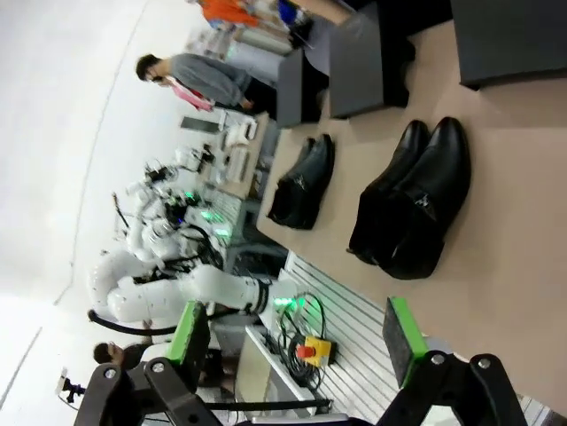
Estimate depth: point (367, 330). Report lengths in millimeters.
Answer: Point (367, 330) sits about 766 millimeters away.
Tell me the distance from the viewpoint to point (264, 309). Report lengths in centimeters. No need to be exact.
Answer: It's roughly 108 centimeters from the lens.
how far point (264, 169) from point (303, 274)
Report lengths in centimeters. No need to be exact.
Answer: Around 120 centimeters.
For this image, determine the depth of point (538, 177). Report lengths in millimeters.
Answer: Around 327 millimeters.
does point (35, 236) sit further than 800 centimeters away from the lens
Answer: no
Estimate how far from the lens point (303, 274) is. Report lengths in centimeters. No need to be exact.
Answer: The camera is 112 centimeters from point (303, 274).
